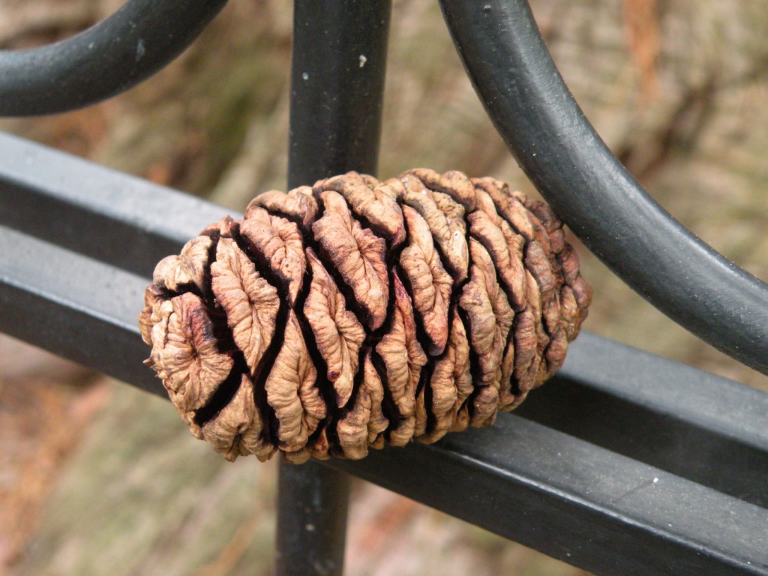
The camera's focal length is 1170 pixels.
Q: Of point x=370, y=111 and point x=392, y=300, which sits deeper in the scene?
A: Point x=370, y=111.
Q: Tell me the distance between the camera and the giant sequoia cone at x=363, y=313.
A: Approx. 15.0 cm.
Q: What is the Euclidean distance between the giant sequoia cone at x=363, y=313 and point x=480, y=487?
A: Approx. 3.7 cm.
